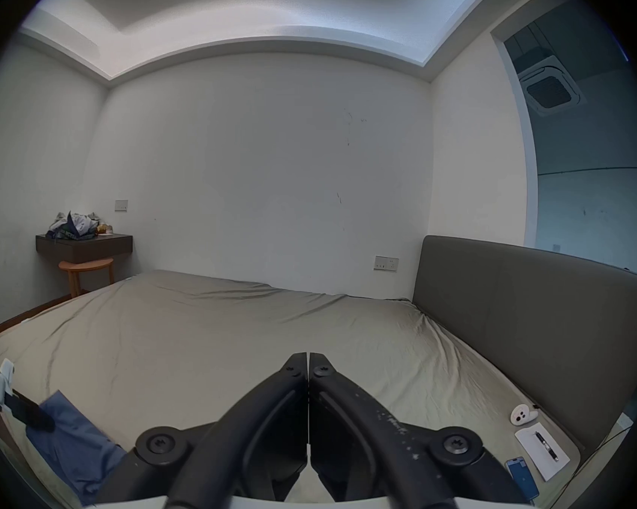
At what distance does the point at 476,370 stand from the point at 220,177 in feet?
5.88

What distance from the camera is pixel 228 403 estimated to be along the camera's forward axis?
0.41 metres

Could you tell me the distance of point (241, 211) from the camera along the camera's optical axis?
1358mm

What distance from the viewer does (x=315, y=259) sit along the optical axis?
143.1 centimetres

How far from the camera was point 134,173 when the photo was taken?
1249mm

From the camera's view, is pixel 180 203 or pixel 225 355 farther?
pixel 180 203

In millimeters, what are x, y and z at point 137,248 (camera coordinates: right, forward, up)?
(-1476, 1333, 64)

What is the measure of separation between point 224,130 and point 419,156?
1.44 metres

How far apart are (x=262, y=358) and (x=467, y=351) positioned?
35.13 inches

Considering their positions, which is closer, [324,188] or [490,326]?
[490,326]

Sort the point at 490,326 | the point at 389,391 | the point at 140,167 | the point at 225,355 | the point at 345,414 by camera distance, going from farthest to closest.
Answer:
the point at 140,167 → the point at 490,326 → the point at 225,355 → the point at 389,391 → the point at 345,414

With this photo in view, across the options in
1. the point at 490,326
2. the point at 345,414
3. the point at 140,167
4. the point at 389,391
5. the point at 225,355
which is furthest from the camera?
the point at 140,167

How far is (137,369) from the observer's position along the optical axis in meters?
0.41

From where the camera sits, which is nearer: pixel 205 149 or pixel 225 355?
pixel 225 355

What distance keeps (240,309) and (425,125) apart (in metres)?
1.82

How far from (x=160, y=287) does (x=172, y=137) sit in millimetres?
1151

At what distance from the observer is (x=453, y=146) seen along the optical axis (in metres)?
1.13

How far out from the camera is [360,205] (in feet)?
4.61

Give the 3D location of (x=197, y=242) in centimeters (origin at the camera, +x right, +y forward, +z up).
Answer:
(-86.4, 136.3, 9.1)

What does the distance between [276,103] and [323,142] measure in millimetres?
469

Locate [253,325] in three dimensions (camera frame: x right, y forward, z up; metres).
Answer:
(-0.278, 0.858, -0.304)

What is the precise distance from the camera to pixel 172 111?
1.21 meters

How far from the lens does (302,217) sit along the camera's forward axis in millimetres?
1390
